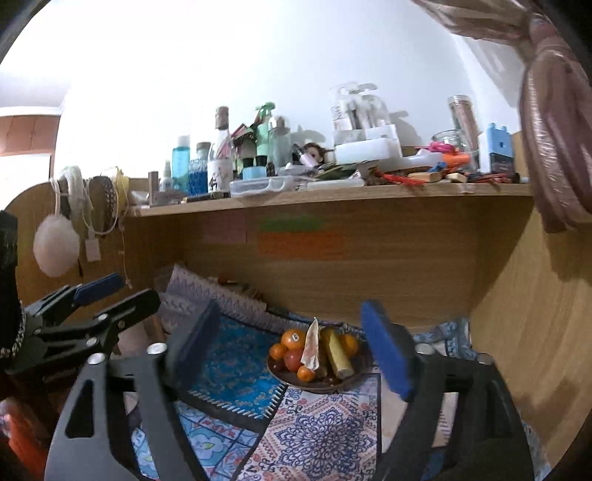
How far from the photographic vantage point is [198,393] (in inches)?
12.97

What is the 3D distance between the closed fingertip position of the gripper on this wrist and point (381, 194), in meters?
0.18

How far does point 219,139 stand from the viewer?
1.152ft

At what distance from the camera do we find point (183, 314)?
459 millimetres

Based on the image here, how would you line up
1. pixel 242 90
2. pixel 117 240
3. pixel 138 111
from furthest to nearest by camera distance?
pixel 138 111 > pixel 242 90 > pixel 117 240

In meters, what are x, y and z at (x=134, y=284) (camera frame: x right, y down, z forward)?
(-0.378, 0.096, 0.462)

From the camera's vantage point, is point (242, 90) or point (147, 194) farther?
point (242, 90)

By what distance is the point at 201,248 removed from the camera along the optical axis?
61.7 centimetres

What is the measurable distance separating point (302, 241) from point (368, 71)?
0.44m

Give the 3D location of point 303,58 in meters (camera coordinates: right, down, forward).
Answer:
(0.035, -0.471, 0.434)

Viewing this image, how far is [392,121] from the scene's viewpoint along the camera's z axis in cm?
40.7

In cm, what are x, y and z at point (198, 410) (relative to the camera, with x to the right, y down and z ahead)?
(-15.1, 27.4, 28.5)

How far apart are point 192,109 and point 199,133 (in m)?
0.10

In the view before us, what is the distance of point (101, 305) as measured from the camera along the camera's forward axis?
361mm

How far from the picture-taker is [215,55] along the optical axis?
1.654 ft

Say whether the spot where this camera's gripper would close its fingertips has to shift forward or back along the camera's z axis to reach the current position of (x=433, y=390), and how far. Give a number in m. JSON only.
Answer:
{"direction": "back", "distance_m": 0.078}

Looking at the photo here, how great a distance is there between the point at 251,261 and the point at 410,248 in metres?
0.38

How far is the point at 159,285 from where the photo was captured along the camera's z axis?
21.31 inches

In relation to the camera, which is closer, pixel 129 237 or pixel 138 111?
pixel 129 237

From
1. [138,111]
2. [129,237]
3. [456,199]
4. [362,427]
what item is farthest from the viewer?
[138,111]

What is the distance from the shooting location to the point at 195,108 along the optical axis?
561 millimetres

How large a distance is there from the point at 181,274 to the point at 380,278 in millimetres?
420

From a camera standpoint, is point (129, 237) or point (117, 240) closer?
point (117, 240)

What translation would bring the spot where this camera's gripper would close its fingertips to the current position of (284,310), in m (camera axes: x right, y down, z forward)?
(-0.013, 0.124, 0.420)

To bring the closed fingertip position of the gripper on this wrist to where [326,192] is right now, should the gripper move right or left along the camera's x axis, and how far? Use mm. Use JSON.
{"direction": "right", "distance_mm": 43}

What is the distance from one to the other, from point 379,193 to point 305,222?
26.8cm

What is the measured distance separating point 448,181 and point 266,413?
42.6 cm
